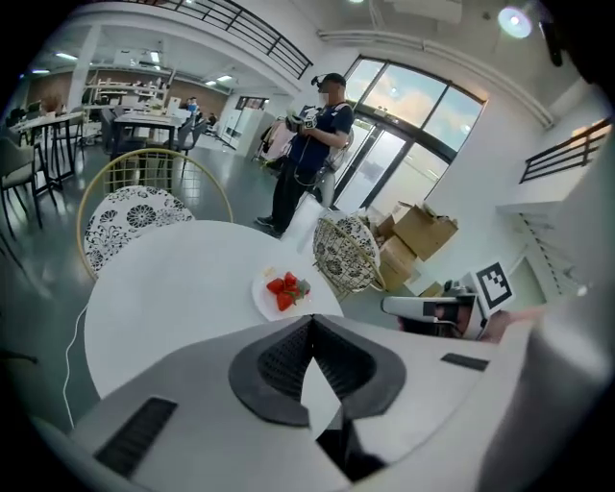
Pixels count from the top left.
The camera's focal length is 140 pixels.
1. How much distance separates the camera from the point at [236, 131], in cm?
366 cm.
2. I want to know how far the point at [236, 131] is from the point at [235, 271]. (in cm)
545 cm.
3. Compute the depth of the point at [235, 271] in camera coordinates. (in cm)
28 cm.
4. Between the point at [260, 143] and the point at [405, 219], what's closest to the camera?
The point at [405, 219].
